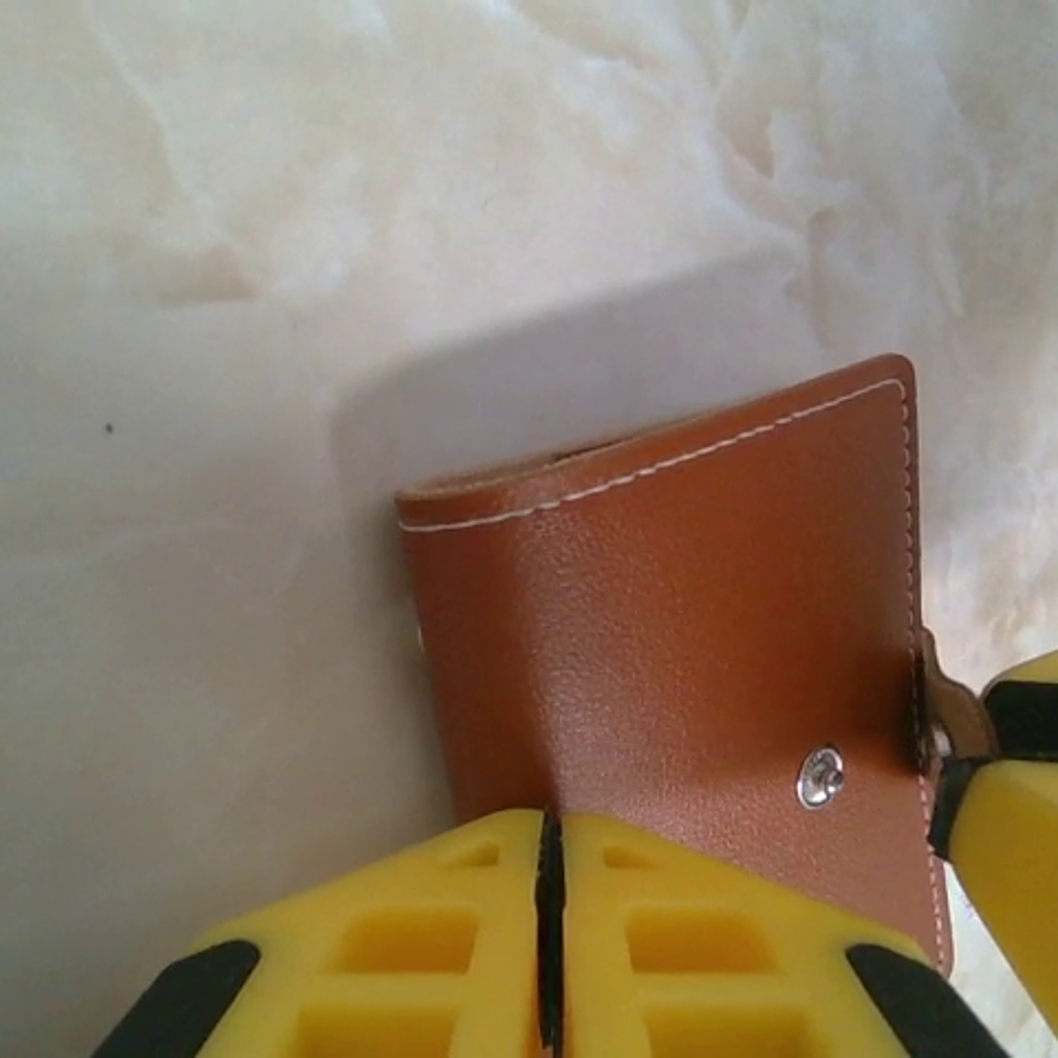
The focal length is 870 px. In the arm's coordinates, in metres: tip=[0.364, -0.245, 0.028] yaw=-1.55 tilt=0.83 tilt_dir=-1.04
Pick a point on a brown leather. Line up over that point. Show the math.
Brown leather: pixel (664, 611)
Going straight down, the gripper lands at: (474, 816)
Error right in the picture ≈ 0.013 m
Error up in the picture ≈ 0.026 m
Picture right, in the arm's axes = (cos(yaw), sin(yaw)) = (cos(-1.55), sin(-1.55)) = (0.021, -1.000)
Picture up, in the arm's axes = (-sin(yaw), cos(yaw)) = (1.000, 0.021)
Move = error right * picture right + error up * picture up = 0.013 * (0.021, -1.000) + 0.026 * (1.000, 0.021) = (0.026, -0.012) m
New position = tip + move = (0.364, -0.245) + (0.026, -0.012) = (0.390, -0.257) m
Length of the move = sqrt(0.026^2 + (-0.012)^2) = 0.029 m
Already lined up (within 0.02 m)? 0.029 >= 0.02, so no
